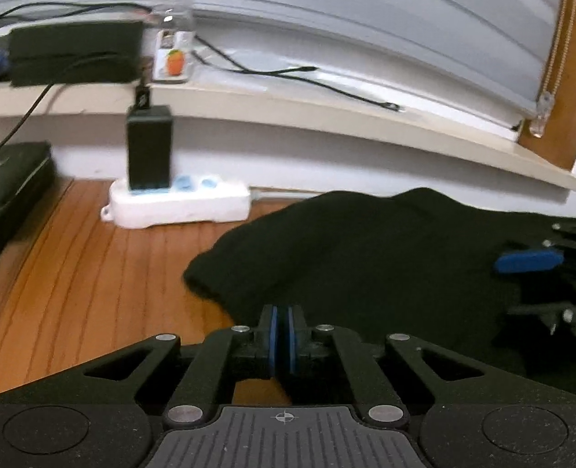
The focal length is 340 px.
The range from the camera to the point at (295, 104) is 30.6 cm.
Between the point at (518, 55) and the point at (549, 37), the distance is 11.2 cm.
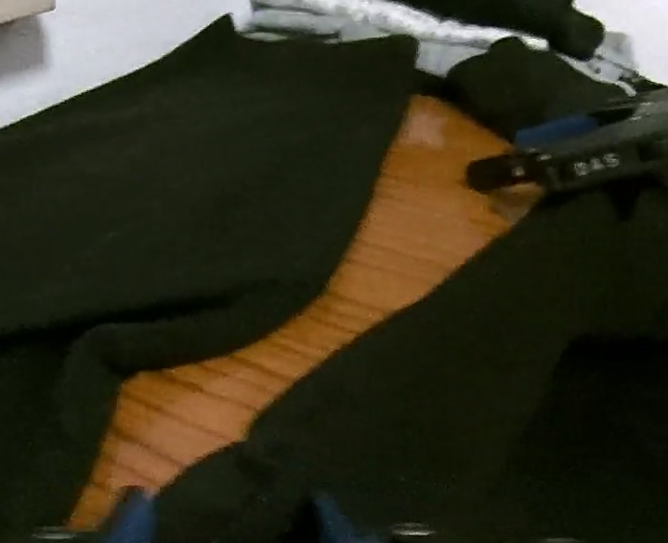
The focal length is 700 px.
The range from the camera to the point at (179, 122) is 41.5 cm.
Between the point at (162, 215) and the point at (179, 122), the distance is 13.0 cm.
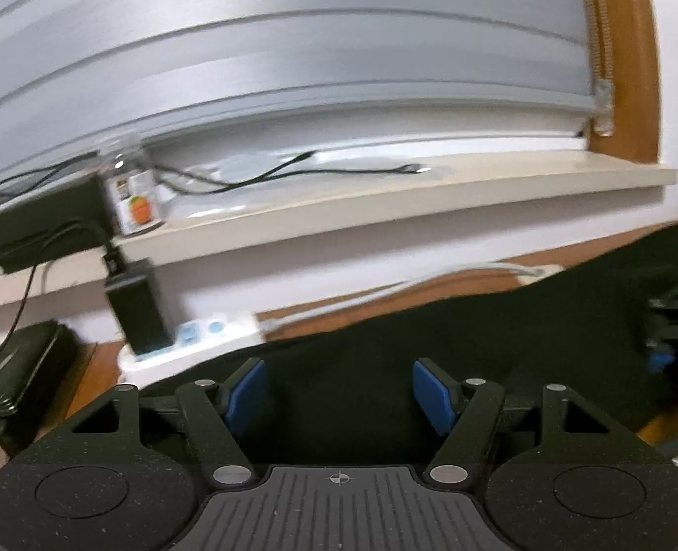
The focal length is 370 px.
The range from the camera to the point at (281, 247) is 34.9 cm.
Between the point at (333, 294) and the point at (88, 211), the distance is 24.8 cm.
